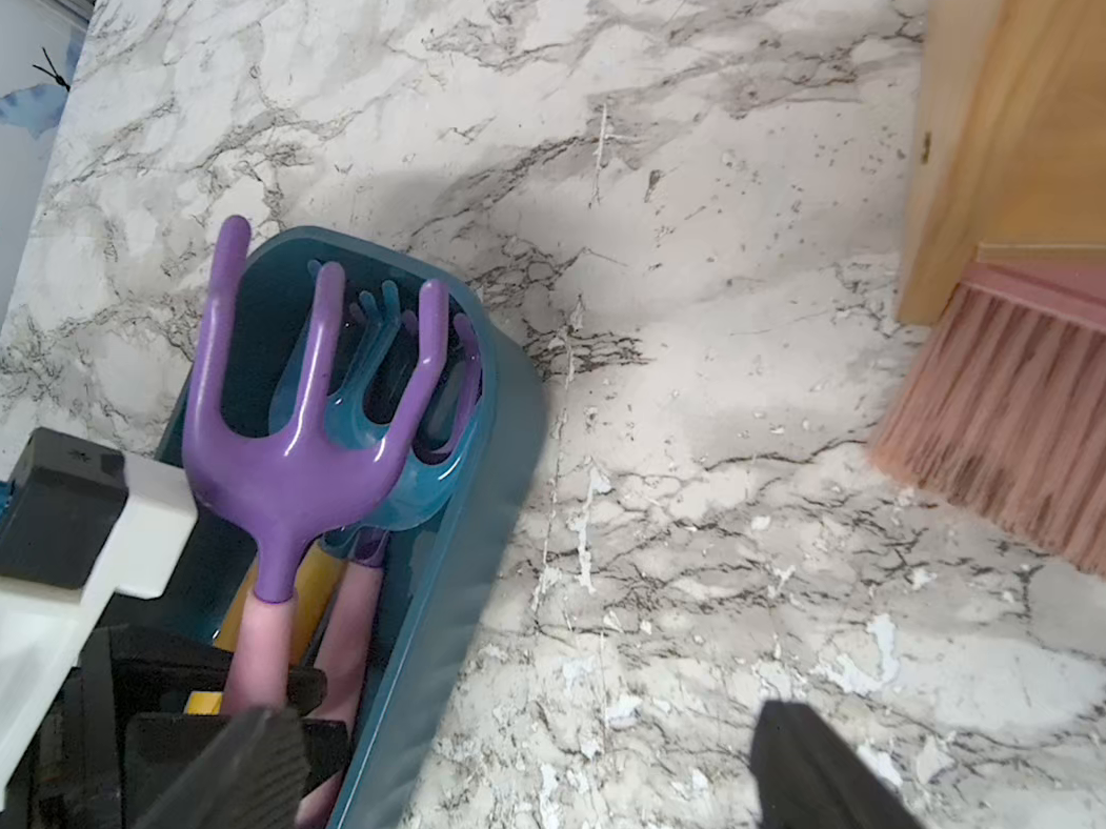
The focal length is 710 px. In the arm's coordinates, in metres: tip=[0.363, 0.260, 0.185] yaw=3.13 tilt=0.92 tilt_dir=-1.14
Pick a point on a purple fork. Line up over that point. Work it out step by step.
Purple fork: at (284, 483)
Going straight down, the gripper lands at: (764, 672)
Error right in the picture ≈ -0.119 m
Error up in the picture ≈ 0.053 m
Picture right, in the arm's axes = (cos(yaw), sin(yaw)) = (cos(3.13), sin(3.13)) = (-1.000, 0.012)
Picture up, in the arm's axes = (-sin(yaw), cos(yaw)) = (-0.012, -1.000)
Move = error right × picture right + error up × picture up = -0.119 × (-1.000, 0.012) + 0.053 × (-0.012, -1.000) = (0.118, -0.054) m
Target = tip + move = (0.363, 0.260) + (0.118, -0.054) = (0.481, 0.206) m
Distance to move = √(0.118² + (-0.054)²) = 0.130 m
Lined up already (within 0.02 m)? 0.130 ≥ 0.02, so no
